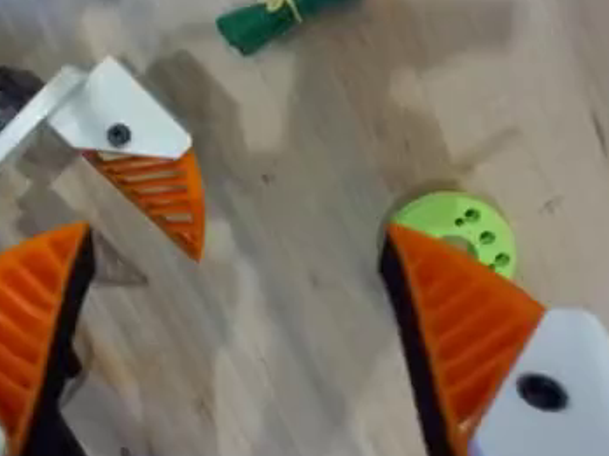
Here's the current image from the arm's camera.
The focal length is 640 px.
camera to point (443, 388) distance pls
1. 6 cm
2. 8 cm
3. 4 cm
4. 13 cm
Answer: 4
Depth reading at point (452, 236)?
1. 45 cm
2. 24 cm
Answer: 1
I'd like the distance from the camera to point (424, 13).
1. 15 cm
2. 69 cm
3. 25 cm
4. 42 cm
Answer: 4
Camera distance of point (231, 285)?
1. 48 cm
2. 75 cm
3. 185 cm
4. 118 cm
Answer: 1
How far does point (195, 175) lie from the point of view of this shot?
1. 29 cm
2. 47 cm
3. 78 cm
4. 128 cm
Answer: 1
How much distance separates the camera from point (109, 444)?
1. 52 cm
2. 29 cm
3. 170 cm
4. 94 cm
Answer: 1
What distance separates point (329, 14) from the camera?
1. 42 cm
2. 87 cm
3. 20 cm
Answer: 1
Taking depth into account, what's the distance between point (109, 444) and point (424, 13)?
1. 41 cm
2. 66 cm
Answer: 1
